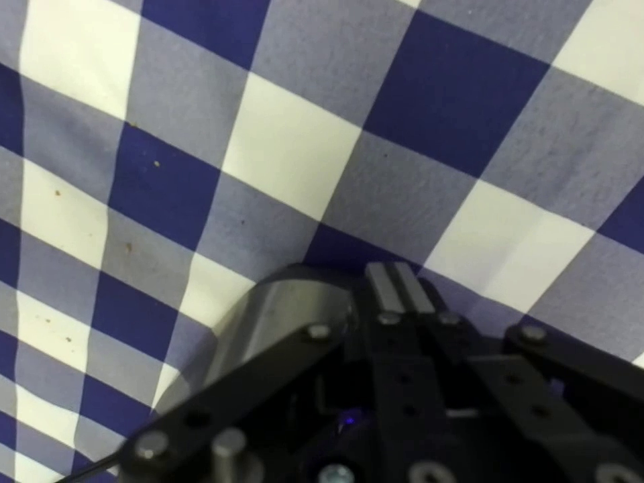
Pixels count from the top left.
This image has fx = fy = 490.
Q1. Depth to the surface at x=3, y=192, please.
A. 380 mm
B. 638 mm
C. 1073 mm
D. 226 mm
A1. D. 226 mm

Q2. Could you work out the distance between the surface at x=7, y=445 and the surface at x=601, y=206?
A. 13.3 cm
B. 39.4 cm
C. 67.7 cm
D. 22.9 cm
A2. B. 39.4 cm

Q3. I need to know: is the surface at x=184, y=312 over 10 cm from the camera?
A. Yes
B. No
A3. A. Yes

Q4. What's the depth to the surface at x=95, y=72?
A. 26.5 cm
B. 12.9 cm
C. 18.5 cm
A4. C. 18.5 cm

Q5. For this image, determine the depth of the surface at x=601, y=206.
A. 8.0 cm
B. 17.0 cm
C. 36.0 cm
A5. B. 17.0 cm

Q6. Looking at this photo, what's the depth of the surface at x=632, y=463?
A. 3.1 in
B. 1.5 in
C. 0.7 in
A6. A. 3.1 in

